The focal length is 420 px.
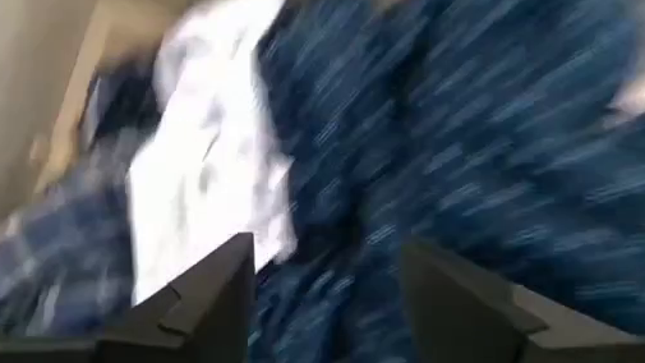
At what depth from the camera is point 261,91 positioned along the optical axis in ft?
0.743

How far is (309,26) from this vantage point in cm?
22.8

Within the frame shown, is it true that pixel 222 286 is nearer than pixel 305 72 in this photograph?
Yes

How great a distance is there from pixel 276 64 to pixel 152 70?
0.267 feet

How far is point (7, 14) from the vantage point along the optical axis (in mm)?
224

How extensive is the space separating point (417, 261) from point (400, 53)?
159mm

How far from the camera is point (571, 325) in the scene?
0.212 feet

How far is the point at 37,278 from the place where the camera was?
0.677 ft

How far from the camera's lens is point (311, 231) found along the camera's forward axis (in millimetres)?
219

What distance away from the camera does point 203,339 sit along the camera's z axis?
62 mm

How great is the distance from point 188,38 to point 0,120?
0.407 feet

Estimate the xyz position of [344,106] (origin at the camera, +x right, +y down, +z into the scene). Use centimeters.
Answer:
(1.1, -4.0, 22.2)

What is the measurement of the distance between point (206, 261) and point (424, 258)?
4.7cm

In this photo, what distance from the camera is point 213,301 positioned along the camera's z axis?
2.64 inches

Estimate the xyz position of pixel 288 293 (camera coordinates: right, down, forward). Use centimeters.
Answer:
(-1.8, 5.7, 21.0)

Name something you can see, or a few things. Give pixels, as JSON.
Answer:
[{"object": "navy garment", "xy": [480, 150]}]

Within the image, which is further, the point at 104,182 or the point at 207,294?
the point at 104,182
